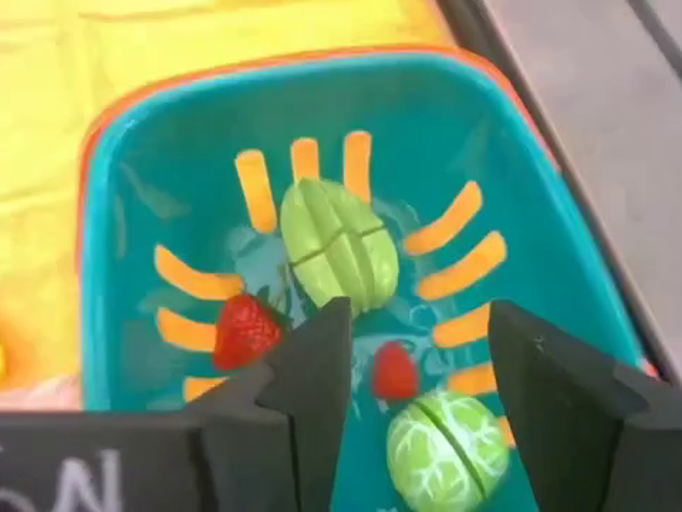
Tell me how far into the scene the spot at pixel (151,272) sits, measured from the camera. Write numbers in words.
One hundred seventy-seven millimetres

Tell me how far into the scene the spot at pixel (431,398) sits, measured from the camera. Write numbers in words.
Two hundred two millimetres

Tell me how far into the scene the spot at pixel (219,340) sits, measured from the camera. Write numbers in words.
Two hundred thirteen millimetres

